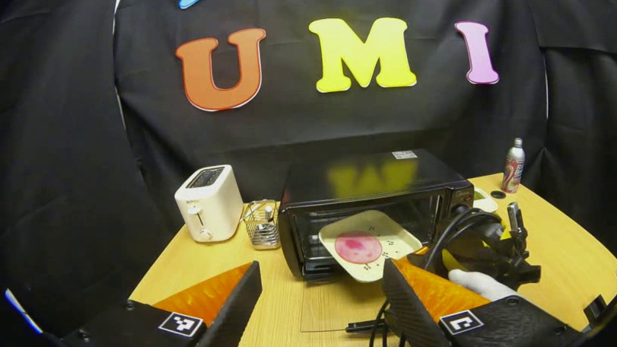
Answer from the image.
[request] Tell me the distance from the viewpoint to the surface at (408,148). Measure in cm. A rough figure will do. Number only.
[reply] 76
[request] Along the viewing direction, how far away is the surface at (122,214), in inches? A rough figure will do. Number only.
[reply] 25
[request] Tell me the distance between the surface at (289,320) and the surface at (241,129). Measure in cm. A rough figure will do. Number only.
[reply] 61
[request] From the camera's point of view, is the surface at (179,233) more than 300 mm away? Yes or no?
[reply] Yes
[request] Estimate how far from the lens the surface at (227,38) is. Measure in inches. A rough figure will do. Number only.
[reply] 25
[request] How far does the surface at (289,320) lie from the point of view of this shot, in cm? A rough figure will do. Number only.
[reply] 34
